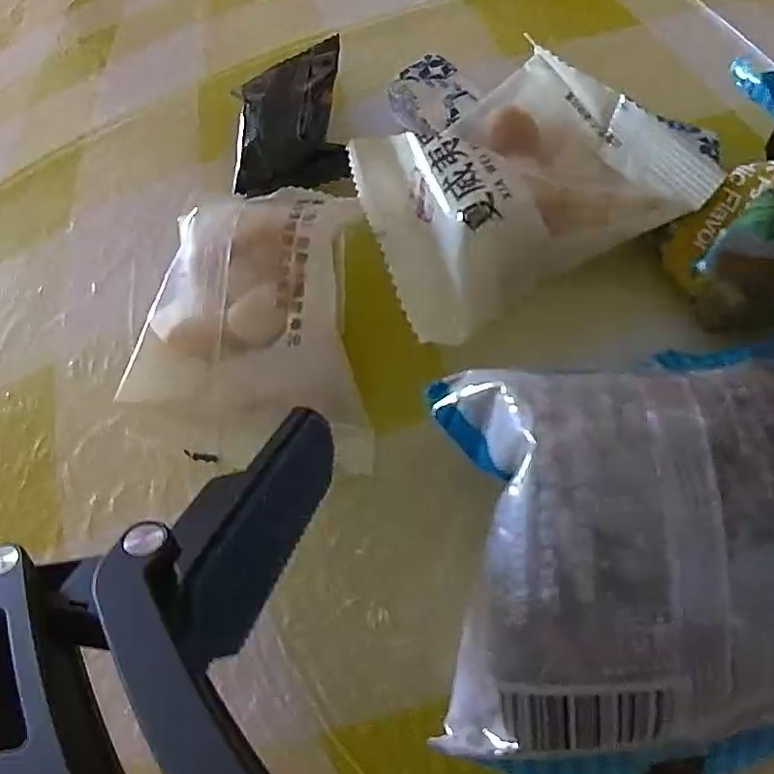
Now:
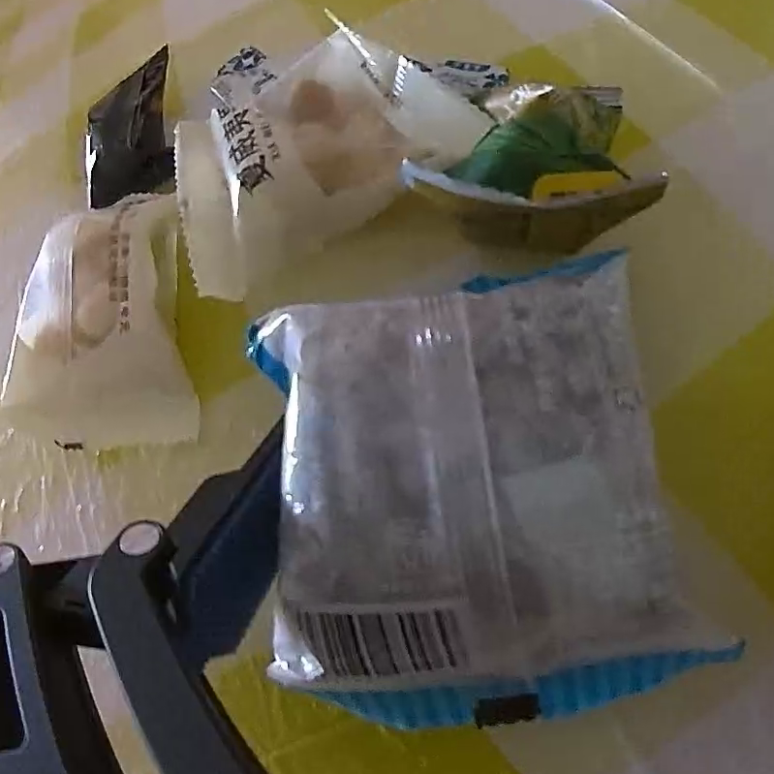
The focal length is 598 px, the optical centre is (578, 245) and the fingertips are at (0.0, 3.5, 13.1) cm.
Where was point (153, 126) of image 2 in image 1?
[322, 118]
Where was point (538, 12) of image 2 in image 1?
[725, 74]
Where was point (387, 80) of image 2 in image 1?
[603, 118]
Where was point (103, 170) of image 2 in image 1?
[260, 155]
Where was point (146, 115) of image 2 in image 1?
[316, 106]
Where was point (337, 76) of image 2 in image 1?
[539, 105]
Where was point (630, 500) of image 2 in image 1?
out of view
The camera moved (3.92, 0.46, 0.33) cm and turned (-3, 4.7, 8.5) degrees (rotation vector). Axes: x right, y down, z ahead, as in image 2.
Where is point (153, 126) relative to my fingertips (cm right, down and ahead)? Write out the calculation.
In image 1: (322, 118)
Lens distortion: too large to triangulate
Depth ≈ 15.0 cm
Right of the camera ≈ -13.3 cm
Down from the camera ≈ -3.7 cm
From the fingertips = (right, down, depth) - fingertips = (-13.3, -3.7, 15.0) - (0.0, 3.5, 13.1) = (-13.3, -7.2, 1.9) cm
Would the fingertips close on that exact spot? no
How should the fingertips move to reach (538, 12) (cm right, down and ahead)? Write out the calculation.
In image 1: (725, 74)
Lens distortion: too large to triangulate
Depth ≈ 19.3 cm
Right of the camera ≈ -1.4 cm
Down from the camera ≈ -8.0 cm
From the fingertips = (right, down, depth) - fingertips = (-1.4, -8.0, 19.3) - (0.0, 3.5, 13.1) = (-1.4, -11.5, 6.2) cm
Would the fingertips close on that exact spot? no
